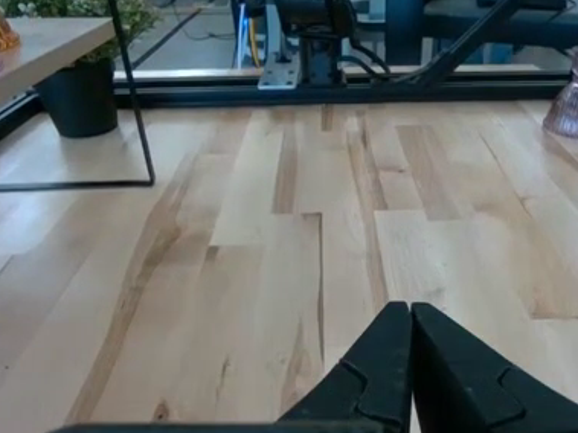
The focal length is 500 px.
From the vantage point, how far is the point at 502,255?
35.3 centimetres

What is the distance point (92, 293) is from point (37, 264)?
0.213 ft

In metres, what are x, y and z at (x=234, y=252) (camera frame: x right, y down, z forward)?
(-0.040, 0.028, 0.387)

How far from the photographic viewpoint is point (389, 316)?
9.5 centimetres

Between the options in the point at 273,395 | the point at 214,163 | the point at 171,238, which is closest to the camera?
the point at 273,395

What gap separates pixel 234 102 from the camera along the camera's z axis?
0.67 meters

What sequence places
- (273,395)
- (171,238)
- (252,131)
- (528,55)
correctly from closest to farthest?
(273,395)
(171,238)
(252,131)
(528,55)

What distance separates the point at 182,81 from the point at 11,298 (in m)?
0.42

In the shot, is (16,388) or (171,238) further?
(171,238)

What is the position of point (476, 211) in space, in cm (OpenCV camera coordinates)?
(16.2, -0.5, 40.9)

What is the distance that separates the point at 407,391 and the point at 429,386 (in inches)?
0.73

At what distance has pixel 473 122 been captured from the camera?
57.7cm

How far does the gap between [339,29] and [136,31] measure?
0.24 metres

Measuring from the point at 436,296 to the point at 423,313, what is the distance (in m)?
0.24

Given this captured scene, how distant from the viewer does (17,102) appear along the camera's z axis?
0.66 m

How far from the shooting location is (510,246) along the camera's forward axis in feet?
1.19

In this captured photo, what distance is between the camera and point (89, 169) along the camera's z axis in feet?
1.73

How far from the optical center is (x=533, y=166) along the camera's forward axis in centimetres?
47.0

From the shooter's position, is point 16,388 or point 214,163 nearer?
point 16,388

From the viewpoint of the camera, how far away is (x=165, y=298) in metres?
0.35

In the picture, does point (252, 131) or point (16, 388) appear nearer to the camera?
point (16, 388)

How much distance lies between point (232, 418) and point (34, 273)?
0.21m

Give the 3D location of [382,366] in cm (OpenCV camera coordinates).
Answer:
(1.4, 2.2, 7.1)
